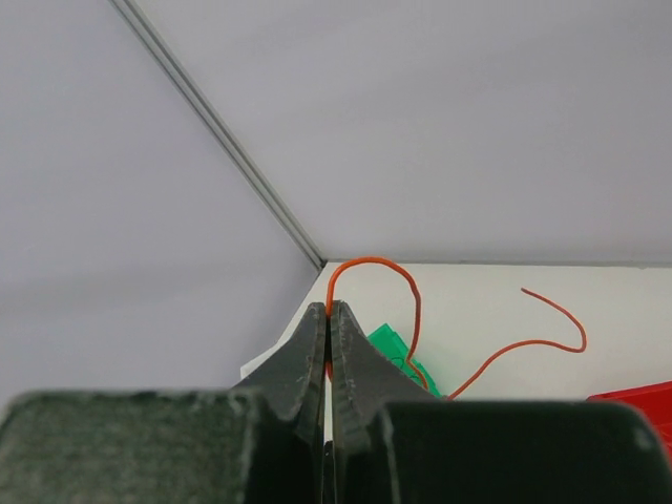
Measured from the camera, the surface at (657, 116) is 55.7cm away.
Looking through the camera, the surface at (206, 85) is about 92.6cm away.
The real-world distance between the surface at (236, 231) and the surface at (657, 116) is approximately 81.4cm.
